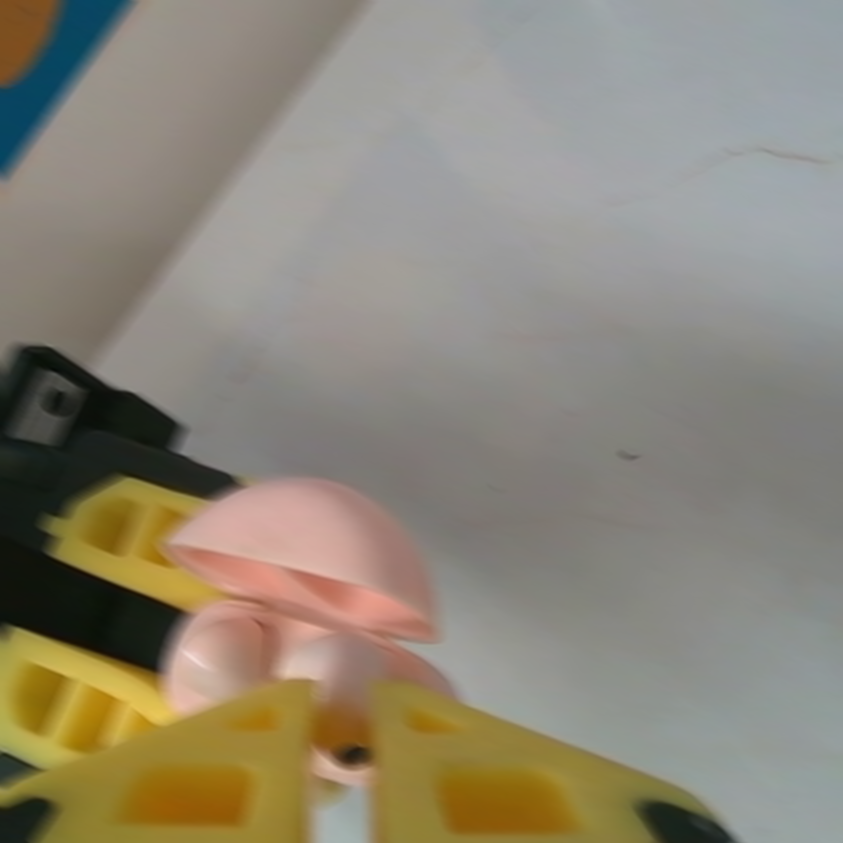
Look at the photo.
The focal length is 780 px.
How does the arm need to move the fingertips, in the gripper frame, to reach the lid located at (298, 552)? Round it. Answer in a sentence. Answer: Using the gripper's own axes, the move from the fingertips to the lid located at (298, 552) is 1 centimetre to the left, 1 centimetre up and 2 centimetres forward.
